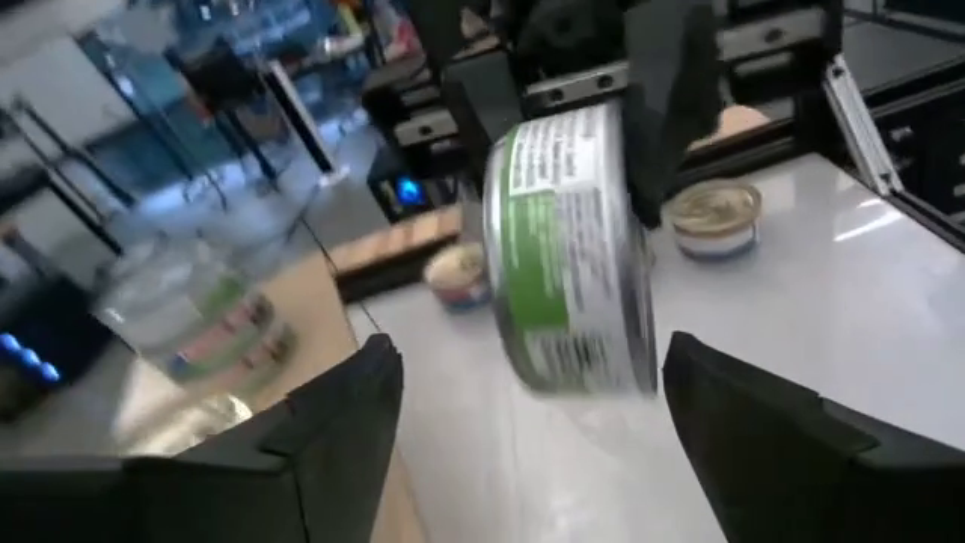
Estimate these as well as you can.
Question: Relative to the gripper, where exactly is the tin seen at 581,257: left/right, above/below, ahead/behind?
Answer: Right: 1.2 cm, up: 2.0 cm, forward: 1.5 cm.

